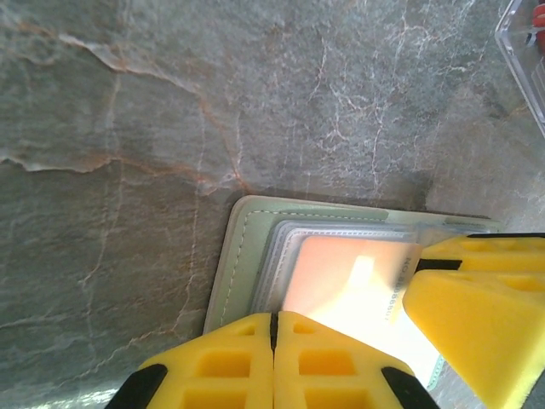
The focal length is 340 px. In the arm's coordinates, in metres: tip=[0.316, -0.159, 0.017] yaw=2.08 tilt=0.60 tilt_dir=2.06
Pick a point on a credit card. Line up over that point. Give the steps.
Credit card: at (340, 281)
Spot straight below the gripper: (260, 315)
Gap right in the image ≈ 0.029 m
Gap up in the image ≈ 0.001 m
Image right, in the arm's axes = (cos(yaw), sin(yaw)) = (cos(2.08), sin(2.08)) = (-0.487, 0.873)
Image up, in the arm's axes = (-sin(yaw), cos(yaw)) = (-0.873, -0.487)
Move = gap right × image right + gap up × image up = 0.029 × (-0.487, 0.873) + 0.001 × (-0.873, -0.487) = (-0.015, 0.025) m
New position = tip + move = (0.316, -0.159) + (-0.015, 0.025) = (0.301, -0.134) m
Length of the move = √((-0.015)² + 0.025²) = 0.029 m
Lined up already (within 0.02 m)? 0.029 ≥ 0.02, so no
